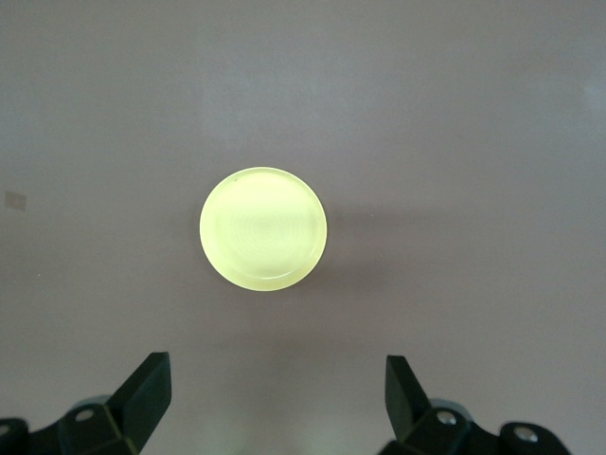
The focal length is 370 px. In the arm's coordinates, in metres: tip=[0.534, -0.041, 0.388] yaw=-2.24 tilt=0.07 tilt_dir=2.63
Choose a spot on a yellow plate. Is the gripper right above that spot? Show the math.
Yellow plate: at (261, 218)
Where the gripper would land: (292, 219)
Gap right in the picture ≈ -0.045 m
Gap up in the picture ≈ 0.002 m
Picture right, in the arm's axes = (cos(yaw), sin(yaw)) = (cos(-2.24), sin(-2.24)) = (-0.620, -0.784)
Picture up, in the arm's axes = (-sin(yaw), cos(yaw)) = (0.784, -0.620)
Move = gap right × picture right + gap up × picture up = -0.045 × (-0.620, -0.784) + 0.002 × (0.784, -0.620) = (0.029, 0.034) m
Goal = tip + move = (0.534, -0.041) + (0.029, 0.034) = (0.563, -0.007) m
Distance to move = √(0.029² + 0.034²) = 0.045 m
Lined up (within 0.02 m)? 0.045 ≥ 0.02, so no
